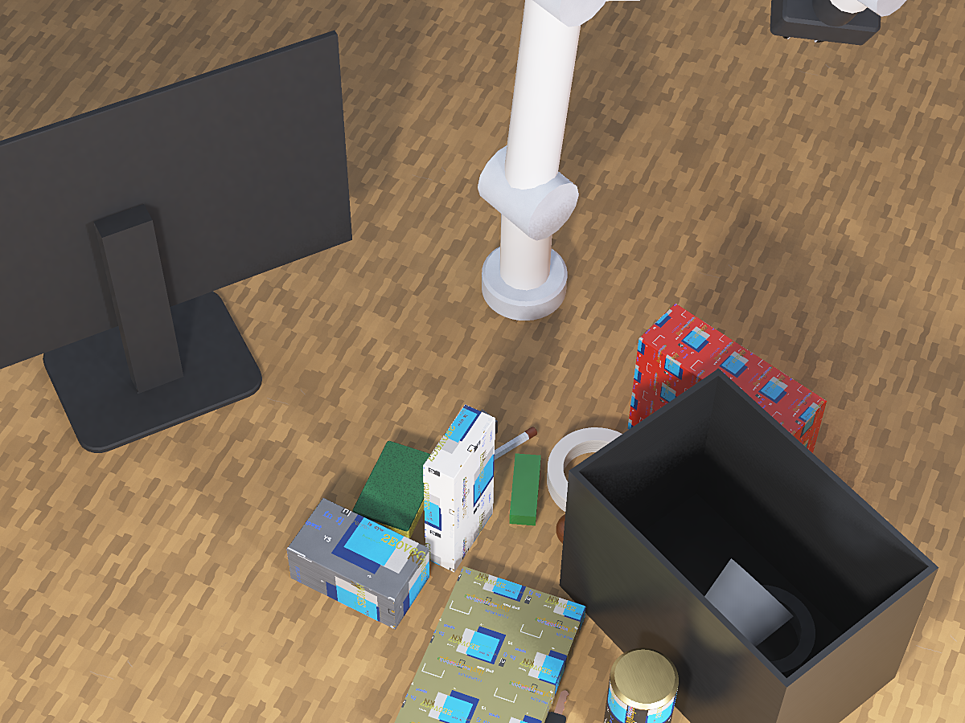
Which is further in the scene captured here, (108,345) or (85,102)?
(85,102)

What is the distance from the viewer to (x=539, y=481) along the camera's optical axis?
6.736 feet

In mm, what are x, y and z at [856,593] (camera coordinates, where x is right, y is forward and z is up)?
(379, 1870, -235)

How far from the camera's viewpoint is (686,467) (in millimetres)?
1972

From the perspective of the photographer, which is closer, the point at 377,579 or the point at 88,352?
the point at 377,579

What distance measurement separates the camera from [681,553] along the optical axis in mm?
1995

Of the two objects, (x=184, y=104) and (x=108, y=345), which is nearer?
(x=184, y=104)

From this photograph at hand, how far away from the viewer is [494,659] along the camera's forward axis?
6.204ft

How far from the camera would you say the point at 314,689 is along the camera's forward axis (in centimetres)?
189.6

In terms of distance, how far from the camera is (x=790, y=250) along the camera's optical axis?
2.262 meters

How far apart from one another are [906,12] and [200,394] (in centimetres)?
111.6

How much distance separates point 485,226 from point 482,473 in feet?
1.488

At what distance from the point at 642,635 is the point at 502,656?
14.7cm

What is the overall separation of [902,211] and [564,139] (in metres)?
0.434

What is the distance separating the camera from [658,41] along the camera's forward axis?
2.484 meters

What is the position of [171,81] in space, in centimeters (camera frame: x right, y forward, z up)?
(-40.8, 242.9, 36.8)

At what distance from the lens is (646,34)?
2.492m
